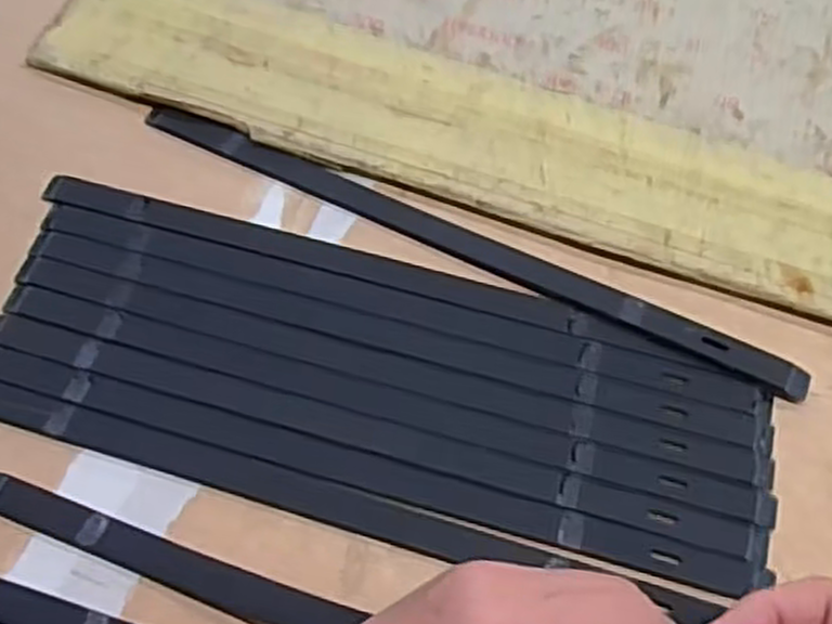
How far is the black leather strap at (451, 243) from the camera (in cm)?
41.9
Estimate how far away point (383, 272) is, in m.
0.407
